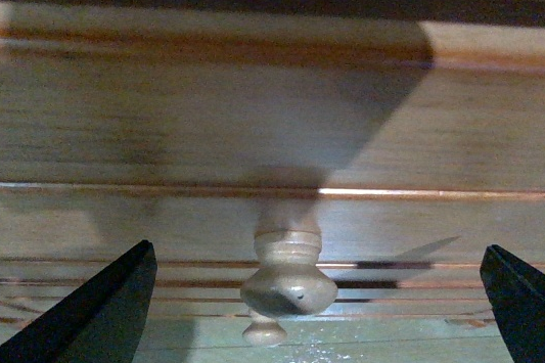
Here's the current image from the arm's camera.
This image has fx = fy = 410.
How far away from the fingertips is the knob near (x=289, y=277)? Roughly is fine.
Looks like 0.01 meters.
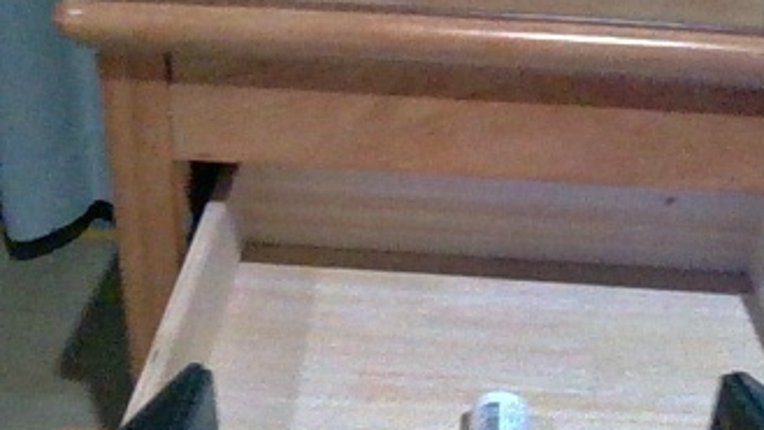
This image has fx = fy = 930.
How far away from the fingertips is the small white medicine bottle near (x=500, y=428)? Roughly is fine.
Looks like 0.35 meters.
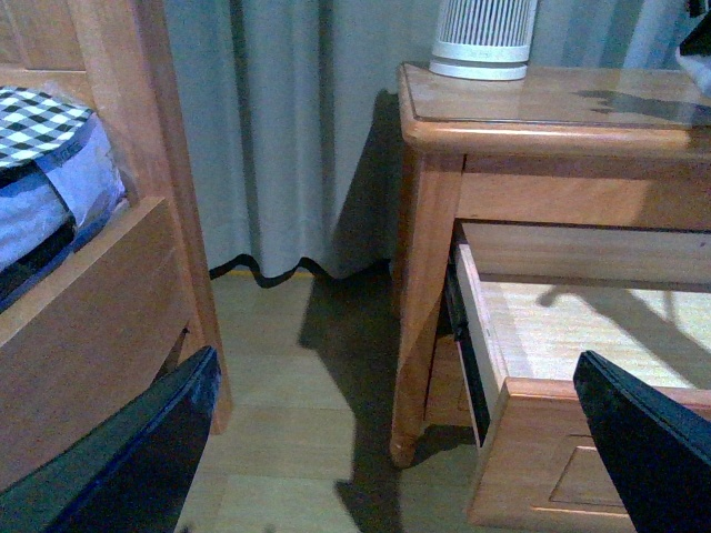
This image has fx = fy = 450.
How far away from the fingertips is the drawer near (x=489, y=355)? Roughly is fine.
Looks like 0.18 meters.
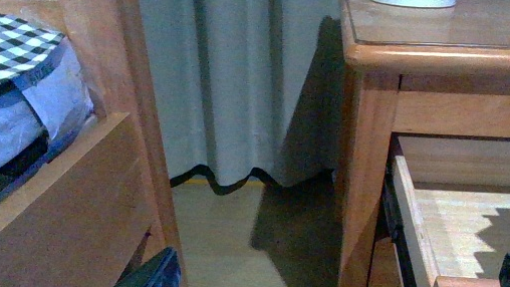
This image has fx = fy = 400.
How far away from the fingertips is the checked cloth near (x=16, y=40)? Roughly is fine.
Looks like 0.42 meters.
